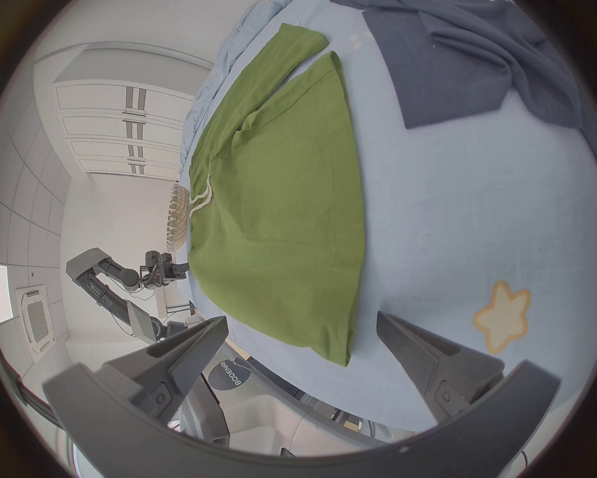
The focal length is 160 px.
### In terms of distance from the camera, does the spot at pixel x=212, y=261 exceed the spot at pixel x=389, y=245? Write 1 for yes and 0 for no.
1

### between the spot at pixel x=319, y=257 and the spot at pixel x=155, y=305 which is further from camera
the spot at pixel x=155, y=305

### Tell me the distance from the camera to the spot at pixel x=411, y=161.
roughly 76 millimetres

